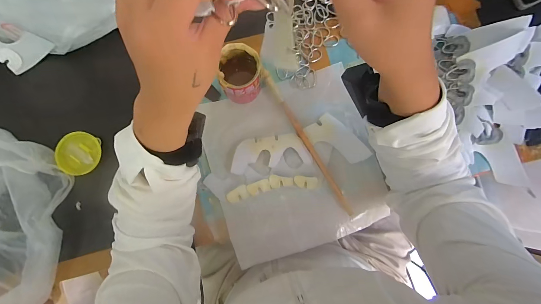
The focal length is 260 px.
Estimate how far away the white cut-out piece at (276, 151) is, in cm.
40.6
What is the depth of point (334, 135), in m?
0.41
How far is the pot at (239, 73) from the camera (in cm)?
39.2
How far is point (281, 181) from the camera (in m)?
0.40
